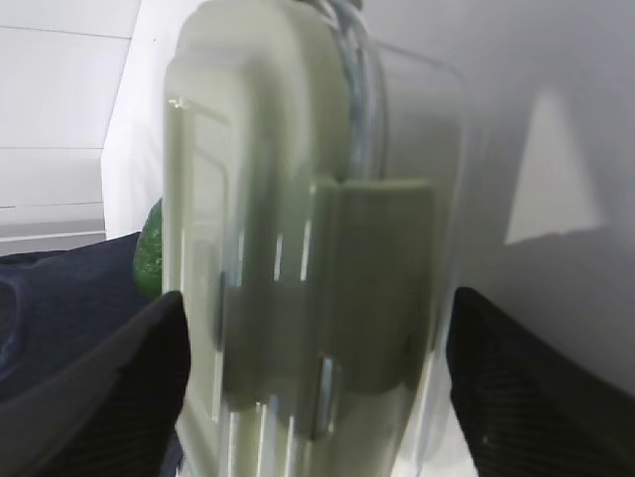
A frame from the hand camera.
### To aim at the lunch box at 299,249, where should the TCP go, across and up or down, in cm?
0.3 centimetres left, 3.1 centimetres up

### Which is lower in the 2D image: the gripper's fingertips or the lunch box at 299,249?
the gripper's fingertips

